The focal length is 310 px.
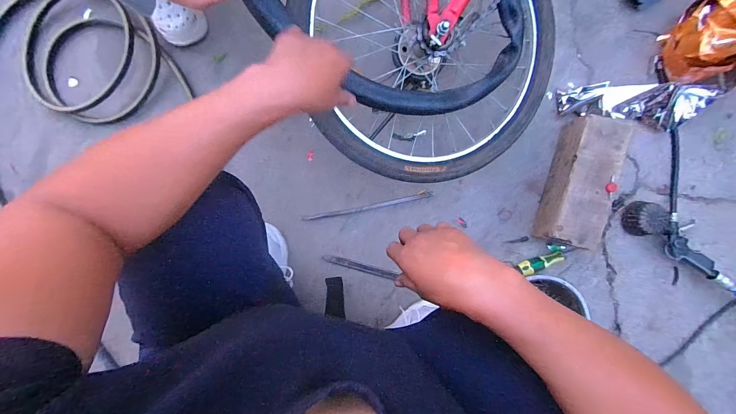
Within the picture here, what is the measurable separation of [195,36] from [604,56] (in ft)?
2.917

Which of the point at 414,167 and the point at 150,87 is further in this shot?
the point at 150,87

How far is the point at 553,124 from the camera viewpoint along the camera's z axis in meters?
0.673

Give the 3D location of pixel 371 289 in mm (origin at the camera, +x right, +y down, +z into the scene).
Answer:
(9, 190, 716)

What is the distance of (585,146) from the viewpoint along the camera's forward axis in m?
0.590

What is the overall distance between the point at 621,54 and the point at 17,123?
52.82 inches

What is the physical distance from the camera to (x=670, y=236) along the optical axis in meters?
0.653

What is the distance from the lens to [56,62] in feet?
2.382

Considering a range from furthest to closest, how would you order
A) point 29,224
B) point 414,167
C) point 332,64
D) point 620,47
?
1. point 620,47
2. point 414,167
3. point 332,64
4. point 29,224

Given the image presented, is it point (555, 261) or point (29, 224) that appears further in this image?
point (555, 261)

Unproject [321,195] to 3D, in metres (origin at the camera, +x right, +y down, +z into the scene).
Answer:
(-0.108, -0.026, 0.718)

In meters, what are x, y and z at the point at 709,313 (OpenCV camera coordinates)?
(0.735, 0.229, 0.671)

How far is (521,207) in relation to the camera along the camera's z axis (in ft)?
2.278

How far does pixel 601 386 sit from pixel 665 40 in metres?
0.732

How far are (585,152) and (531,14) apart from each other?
0.885ft

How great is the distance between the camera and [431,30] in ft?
1.584

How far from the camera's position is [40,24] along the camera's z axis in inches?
27.99

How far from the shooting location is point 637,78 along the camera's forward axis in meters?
0.636

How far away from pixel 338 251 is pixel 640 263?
2.162ft

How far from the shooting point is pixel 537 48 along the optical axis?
1.839 feet

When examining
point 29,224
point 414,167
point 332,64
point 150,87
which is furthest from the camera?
point 150,87

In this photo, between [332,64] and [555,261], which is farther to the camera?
[555,261]

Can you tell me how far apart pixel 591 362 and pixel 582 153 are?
0.467m
